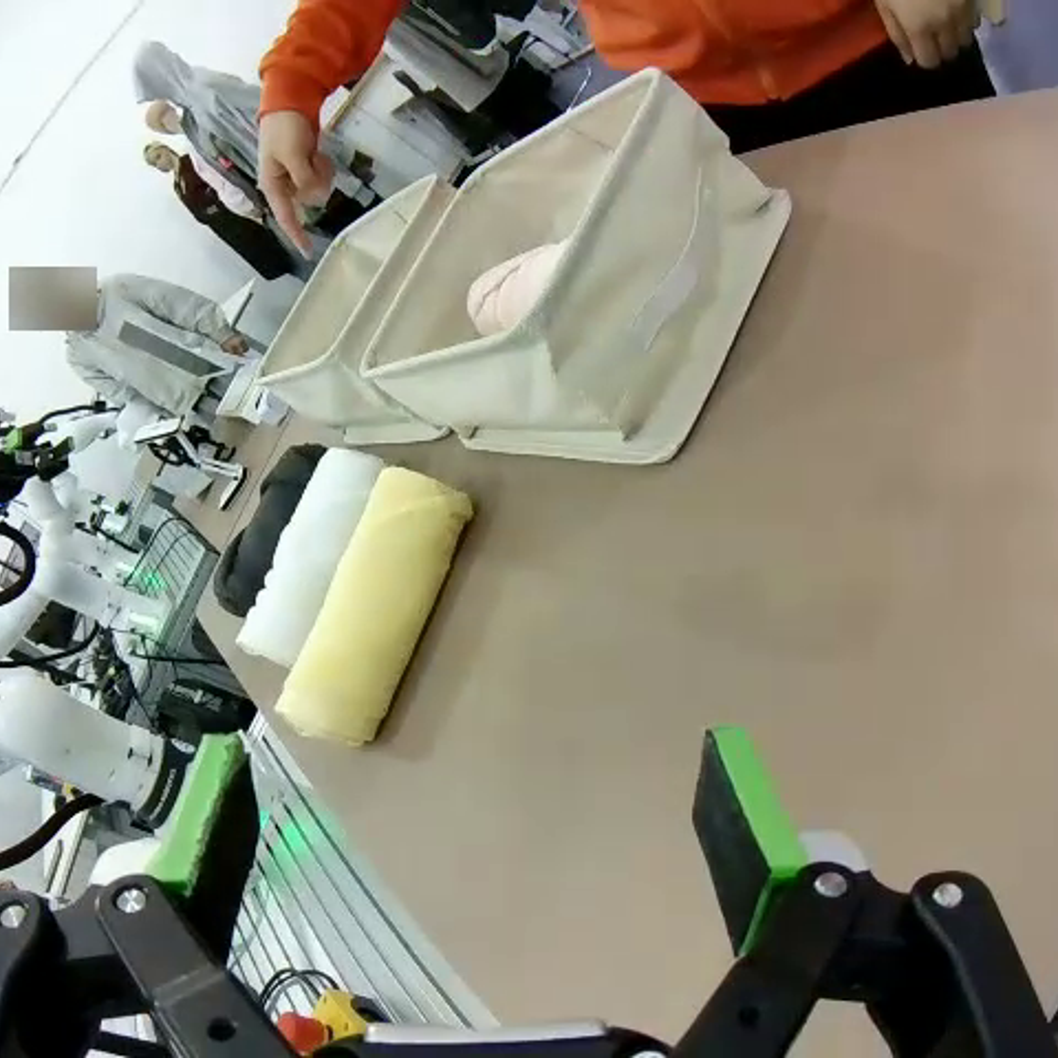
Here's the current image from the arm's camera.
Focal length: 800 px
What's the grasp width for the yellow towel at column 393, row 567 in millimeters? That'd be about 74 mm.
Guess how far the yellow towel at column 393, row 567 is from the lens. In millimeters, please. Somewhere near 578 mm.
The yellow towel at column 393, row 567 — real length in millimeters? I'd guess 204 mm.
